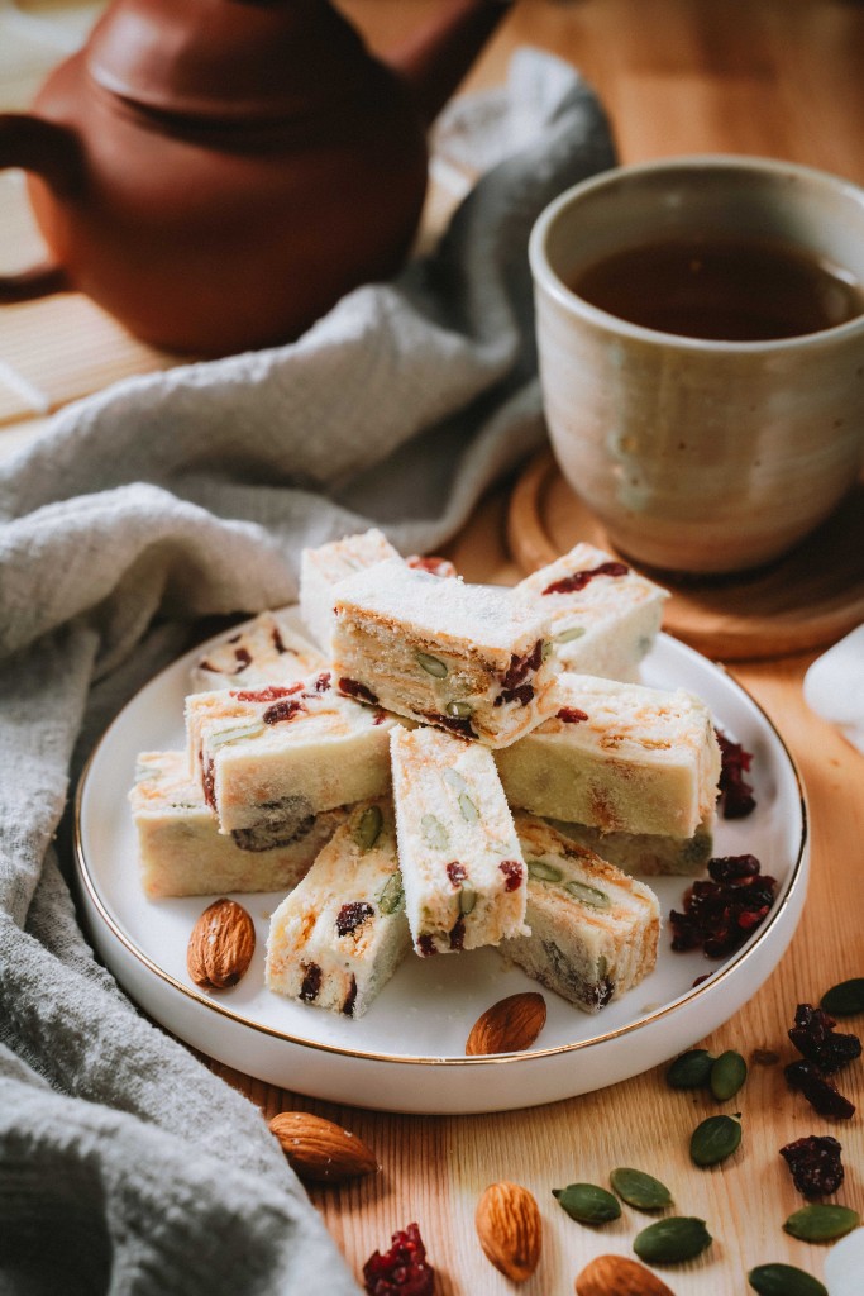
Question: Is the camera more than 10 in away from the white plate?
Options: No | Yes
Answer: Yes

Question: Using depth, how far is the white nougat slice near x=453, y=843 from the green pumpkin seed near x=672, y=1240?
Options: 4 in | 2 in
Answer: 4 in

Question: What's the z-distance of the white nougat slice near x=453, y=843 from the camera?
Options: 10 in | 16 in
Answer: 16 in

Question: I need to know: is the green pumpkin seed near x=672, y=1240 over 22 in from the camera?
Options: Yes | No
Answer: No

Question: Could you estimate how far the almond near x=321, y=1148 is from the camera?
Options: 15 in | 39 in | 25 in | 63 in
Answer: 15 in

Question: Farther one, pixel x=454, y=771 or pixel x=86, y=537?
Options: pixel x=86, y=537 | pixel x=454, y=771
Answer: pixel x=86, y=537

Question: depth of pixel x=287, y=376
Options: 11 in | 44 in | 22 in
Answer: 22 in

